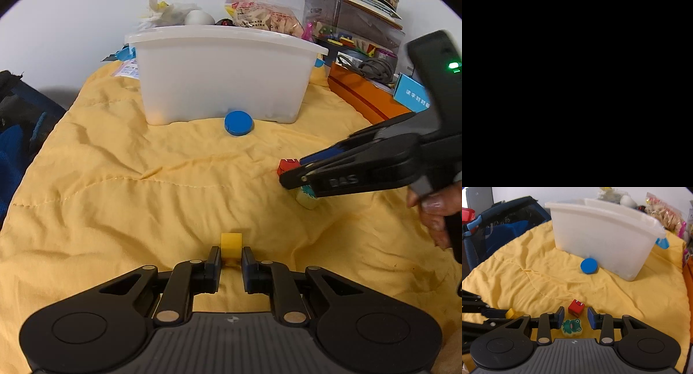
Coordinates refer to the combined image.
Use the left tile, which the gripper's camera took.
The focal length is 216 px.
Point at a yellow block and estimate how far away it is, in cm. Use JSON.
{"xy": [230, 244], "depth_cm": 14.6}
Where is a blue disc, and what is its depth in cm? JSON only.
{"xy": [238, 123], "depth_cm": 28.1}
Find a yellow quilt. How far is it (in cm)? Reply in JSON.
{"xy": [116, 187], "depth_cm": 19.3}
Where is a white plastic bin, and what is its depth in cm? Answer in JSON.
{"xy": [222, 77], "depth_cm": 24.7}
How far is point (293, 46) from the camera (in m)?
0.21
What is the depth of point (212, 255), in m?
0.13
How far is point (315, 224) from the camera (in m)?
0.20
